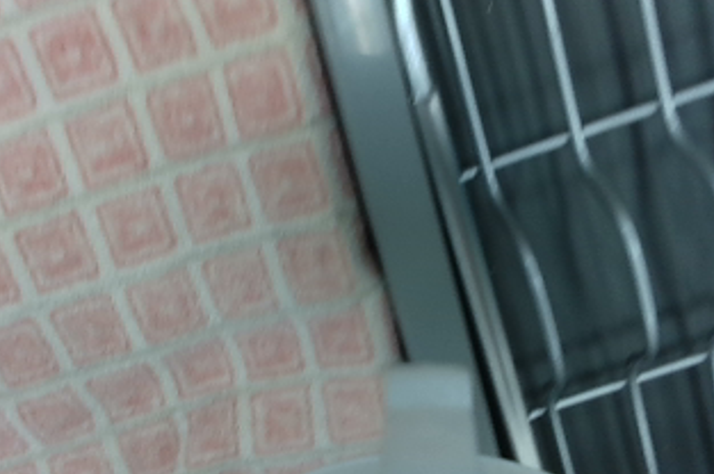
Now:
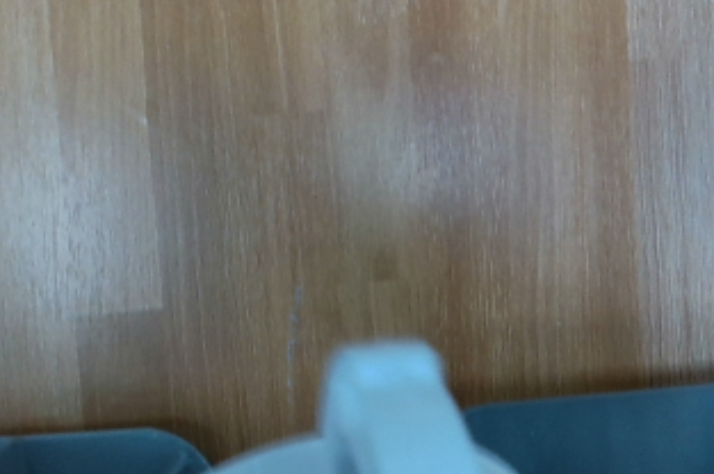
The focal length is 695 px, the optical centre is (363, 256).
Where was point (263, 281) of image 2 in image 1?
out of view
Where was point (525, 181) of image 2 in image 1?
out of view
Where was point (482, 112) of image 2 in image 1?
out of view
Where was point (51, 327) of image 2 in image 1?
out of view
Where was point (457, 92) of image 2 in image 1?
out of view
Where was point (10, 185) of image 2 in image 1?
out of view
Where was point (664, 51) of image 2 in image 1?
out of view
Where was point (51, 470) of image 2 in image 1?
out of view
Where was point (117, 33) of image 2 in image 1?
out of view
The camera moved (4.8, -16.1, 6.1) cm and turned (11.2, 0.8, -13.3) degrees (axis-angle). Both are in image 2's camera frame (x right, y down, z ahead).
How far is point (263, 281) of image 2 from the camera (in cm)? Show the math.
Match in image 1: out of view, so can't triangulate
Depth ≈ 21.7 cm
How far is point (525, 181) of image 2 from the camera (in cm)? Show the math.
Match in image 1: out of view, so can't triangulate
Depth ≈ 21.6 cm
